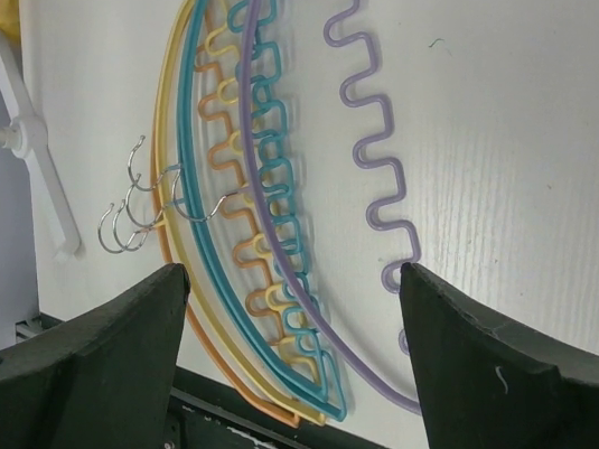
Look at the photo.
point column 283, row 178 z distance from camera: 41cm.
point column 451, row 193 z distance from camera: 33cm.
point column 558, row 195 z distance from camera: 29cm.
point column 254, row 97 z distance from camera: 42cm.
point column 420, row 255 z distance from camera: 35cm.
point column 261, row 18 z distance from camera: 41cm.
